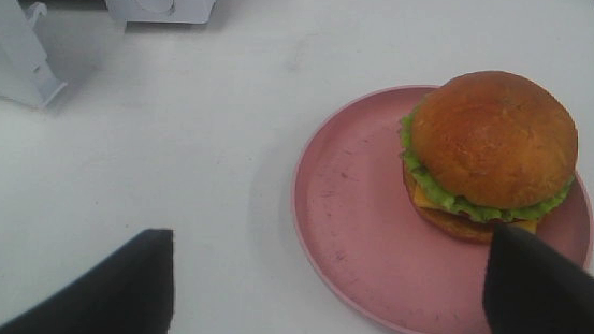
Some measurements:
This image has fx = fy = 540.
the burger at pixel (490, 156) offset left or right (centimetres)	10.0 to the right
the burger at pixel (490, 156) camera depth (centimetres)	32.3
